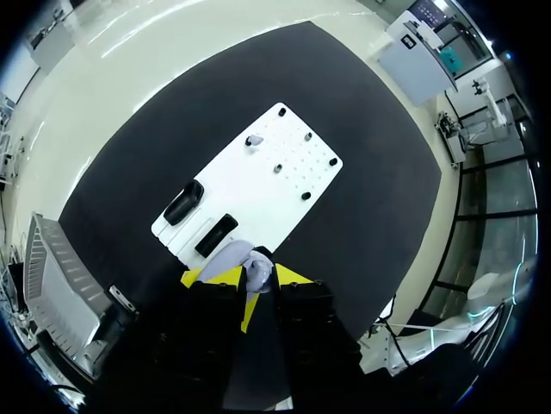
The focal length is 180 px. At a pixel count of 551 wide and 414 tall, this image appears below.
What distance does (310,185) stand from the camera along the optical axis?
0.926ft

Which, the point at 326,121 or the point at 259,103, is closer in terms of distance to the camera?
the point at 259,103

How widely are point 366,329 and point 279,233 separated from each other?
0.311 metres

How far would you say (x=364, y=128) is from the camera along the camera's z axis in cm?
32.5

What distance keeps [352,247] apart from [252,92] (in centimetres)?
32.8

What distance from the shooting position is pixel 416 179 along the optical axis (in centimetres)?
34.9

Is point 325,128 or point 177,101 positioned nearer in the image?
point 177,101

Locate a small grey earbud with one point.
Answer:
(256,271)

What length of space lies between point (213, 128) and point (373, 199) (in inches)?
12.36

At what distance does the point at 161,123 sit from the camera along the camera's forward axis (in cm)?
24.9

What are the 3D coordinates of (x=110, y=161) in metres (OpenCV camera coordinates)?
(-0.266, -0.068, 0.224)

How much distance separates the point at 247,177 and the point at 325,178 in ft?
0.416

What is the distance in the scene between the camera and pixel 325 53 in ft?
1.115

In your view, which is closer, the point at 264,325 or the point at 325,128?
the point at 264,325

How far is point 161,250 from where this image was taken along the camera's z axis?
0.229 metres

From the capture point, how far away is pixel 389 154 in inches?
13.13

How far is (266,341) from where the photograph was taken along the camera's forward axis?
0.242 m

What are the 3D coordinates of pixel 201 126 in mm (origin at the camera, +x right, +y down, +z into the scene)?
(-101, -120, 261)
